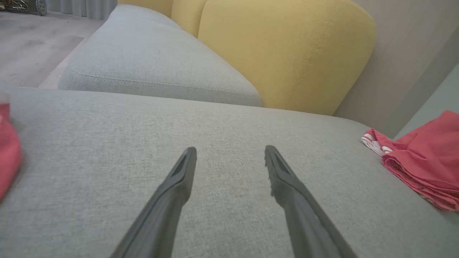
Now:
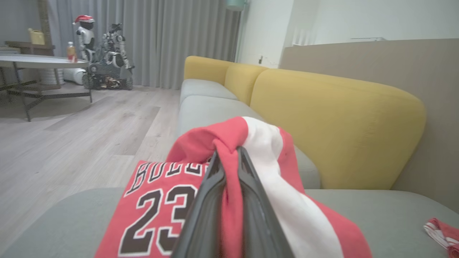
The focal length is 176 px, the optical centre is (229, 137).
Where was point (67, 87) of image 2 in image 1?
out of view
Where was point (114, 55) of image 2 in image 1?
out of view
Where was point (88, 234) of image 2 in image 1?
out of view
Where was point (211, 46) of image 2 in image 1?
out of view
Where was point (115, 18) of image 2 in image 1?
out of view
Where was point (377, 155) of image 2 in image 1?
[322, 77]
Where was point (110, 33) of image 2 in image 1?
out of view
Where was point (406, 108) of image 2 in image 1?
[359, 21]
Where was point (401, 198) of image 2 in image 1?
[340, 119]
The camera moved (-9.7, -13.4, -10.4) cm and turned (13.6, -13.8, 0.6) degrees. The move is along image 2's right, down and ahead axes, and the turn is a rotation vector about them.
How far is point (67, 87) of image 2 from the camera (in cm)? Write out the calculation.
In image 1: out of view, so can't triangulate
Estimated depth ≈ 234.5 cm
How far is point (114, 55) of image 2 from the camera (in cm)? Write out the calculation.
In image 1: out of view, so can't triangulate
Estimated depth ≈ 264.8 cm
